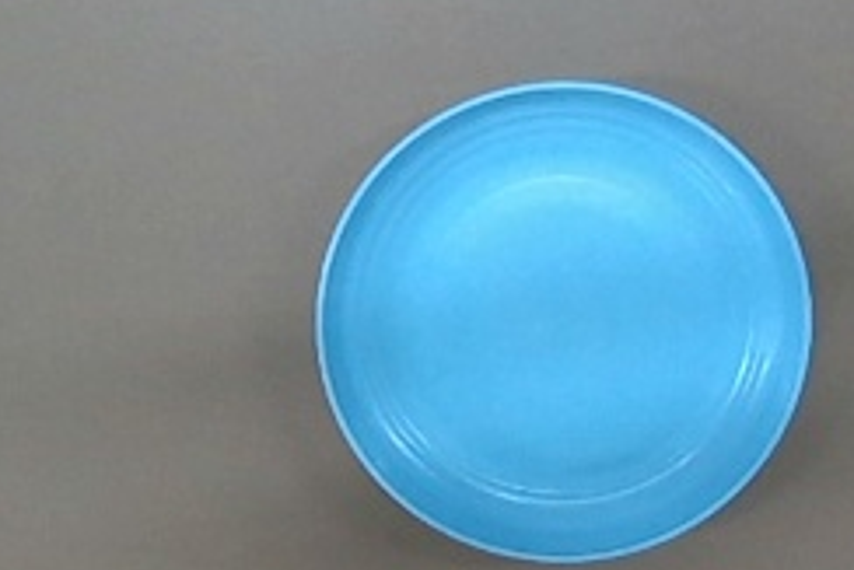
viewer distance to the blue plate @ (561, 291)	55.5 cm
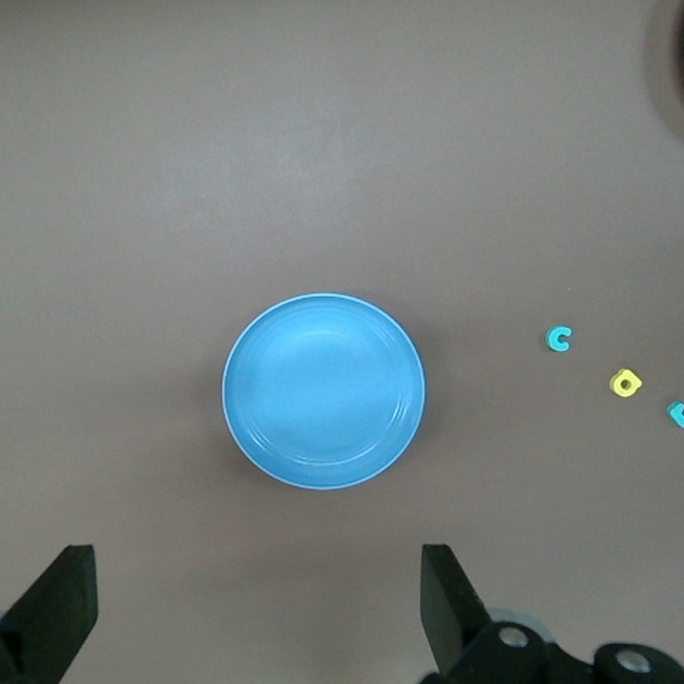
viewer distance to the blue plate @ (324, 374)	55.2 cm
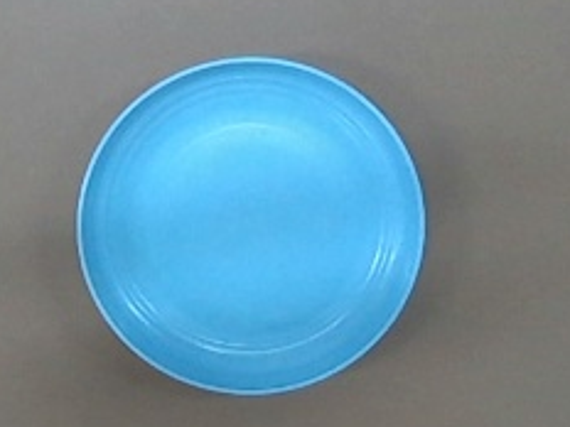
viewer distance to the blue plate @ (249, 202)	55.5 cm
